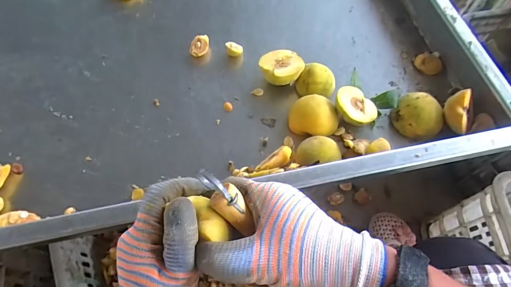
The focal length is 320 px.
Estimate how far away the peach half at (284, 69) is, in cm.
45.4
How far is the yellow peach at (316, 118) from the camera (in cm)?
41.6
